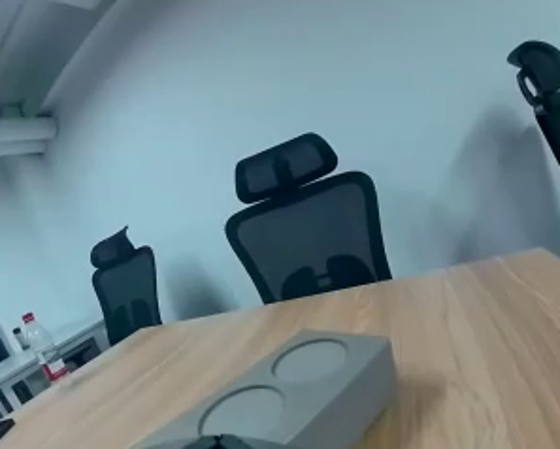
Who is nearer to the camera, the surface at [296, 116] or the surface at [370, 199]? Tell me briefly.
Should be the surface at [370, 199].

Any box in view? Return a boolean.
True

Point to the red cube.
I can't find the red cube in this picture.

